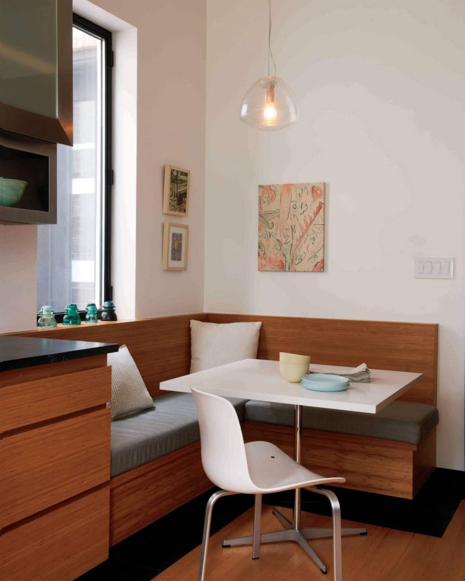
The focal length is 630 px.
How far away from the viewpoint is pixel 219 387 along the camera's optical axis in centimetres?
241

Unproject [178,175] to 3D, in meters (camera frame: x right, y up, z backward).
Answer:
(-0.34, 0.73, -3.98)

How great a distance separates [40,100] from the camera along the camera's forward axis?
2461 millimetres

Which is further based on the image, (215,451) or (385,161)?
(385,161)

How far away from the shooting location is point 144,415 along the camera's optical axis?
2.98 metres

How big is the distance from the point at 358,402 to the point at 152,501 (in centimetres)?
106

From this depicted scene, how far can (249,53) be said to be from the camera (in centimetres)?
413

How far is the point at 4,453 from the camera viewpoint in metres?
1.91

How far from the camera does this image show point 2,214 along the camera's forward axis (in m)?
2.32

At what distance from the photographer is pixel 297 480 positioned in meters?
2.06

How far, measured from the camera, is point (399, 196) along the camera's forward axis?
369cm

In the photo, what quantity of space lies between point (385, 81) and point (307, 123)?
0.53m

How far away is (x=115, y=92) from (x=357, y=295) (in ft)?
6.13

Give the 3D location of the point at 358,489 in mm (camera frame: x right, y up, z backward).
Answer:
(635, -1000, -3174)

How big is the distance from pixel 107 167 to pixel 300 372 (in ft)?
6.12

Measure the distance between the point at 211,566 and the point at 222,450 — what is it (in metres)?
0.66

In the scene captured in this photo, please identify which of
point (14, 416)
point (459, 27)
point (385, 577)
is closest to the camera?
point (14, 416)

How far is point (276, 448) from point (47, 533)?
0.86 meters

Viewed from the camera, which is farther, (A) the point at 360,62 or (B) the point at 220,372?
(A) the point at 360,62

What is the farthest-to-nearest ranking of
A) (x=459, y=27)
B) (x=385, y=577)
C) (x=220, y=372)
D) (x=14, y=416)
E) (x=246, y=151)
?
(x=246, y=151) > (x=459, y=27) > (x=220, y=372) > (x=385, y=577) > (x=14, y=416)

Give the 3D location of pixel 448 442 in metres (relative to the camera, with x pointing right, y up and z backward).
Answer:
(1.23, -0.87, -3.61)

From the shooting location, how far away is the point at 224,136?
13.9 feet

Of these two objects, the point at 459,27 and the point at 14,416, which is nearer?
the point at 14,416
